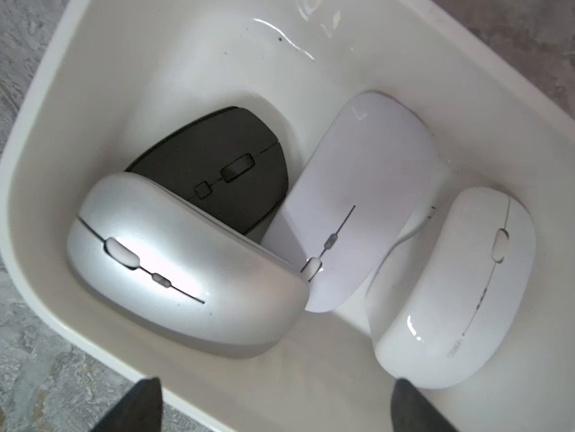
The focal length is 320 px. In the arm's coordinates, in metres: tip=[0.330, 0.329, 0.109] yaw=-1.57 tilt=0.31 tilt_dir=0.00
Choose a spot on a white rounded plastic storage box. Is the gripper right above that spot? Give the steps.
White rounded plastic storage box: pixel (273, 23)
Spot straight below the gripper: (279, 313)
Gap right in the image: about -0.004 m
Gap up in the image: about 0.128 m
Image right, in the arm's axes = (cos(yaw), sin(yaw)) = (cos(-1.57), sin(-1.57)) = (0.001, -1.000)
Image up, in the arm's axes = (-sin(yaw), cos(yaw)) = (1.000, 0.001)
Move = gap right * image right + gap up * image up = -0.004 * (0.001, -1.000) + 0.128 * (1.000, 0.001) = (0.128, 0.004) m
Goal = tip + move = (0.330, 0.329) + (0.128, 0.004) = (0.458, 0.333) m
Length of the move = sqrt(0.128^2 + 0.004^2) = 0.128 m
Lined up (within 0.02 m)? 0.128 >= 0.02, so no
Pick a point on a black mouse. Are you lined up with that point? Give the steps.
Black mouse: pixel (216, 162)
Spot straight below the gripper: (279, 313)
Gap right in the image: about -0.030 m
Gap up in the image: about 0.064 m
Image right, in the arm's axes = (cos(yaw), sin(yaw)) = (cos(-1.57), sin(-1.57)) = (0.001, -1.000)
Image up, in the arm's axes = (-sin(yaw), cos(yaw)) = (1.000, 0.001)
Move = gap right * image right + gap up * image up = -0.030 * (0.001, -1.000) + 0.064 * (1.000, 0.001) = (0.064, 0.030) m
Goal = tip + move = (0.330, 0.329) + (0.064, 0.030) = (0.394, 0.359) m
Length of the move = sqrt(0.064^2 + 0.030^2) = 0.071 m
Lined up (within 0.02 m)? 0.071 >= 0.02, so no
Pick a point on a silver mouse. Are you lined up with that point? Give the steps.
Silver mouse: pixel (207, 289)
Spot straight below the gripper: (279, 313)
Gap right in the image: about -0.030 m
Gap up in the image: about 0.016 m
Image right, in the arm's axes = (cos(yaw), sin(yaw)) = (cos(-1.57), sin(-1.57)) = (0.001, -1.000)
Image up, in the arm's axes = (-sin(yaw), cos(yaw)) = (1.000, 0.001)
Move = gap right * image right + gap up * image up = -0.030 * (0.001, -1.000) + 0.016 * (1.000, 0.001) = (0.016, 0.030) m
Goal = tip + move = (0.330, 0.329) + (0.016, 0.030) = (0.346, 0.359) m
Length of the move = sqrt(0.016^2 + 0.030^2) = 0.034 m
Lined up (within 0.02 m)? 0.034 >= 0.02, so no
